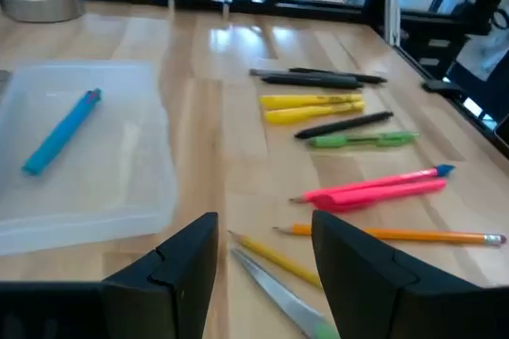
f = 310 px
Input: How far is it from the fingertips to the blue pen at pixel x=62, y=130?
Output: About 240 mm.
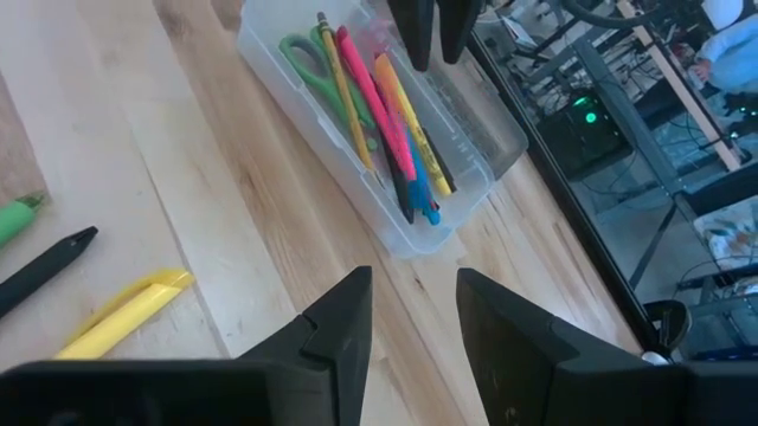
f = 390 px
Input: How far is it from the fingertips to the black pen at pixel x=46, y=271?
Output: About 156 mm.
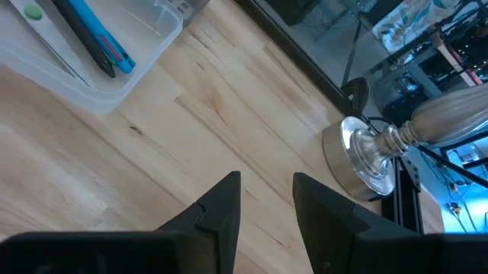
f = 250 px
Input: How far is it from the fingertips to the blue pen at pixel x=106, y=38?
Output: About 192 mm.
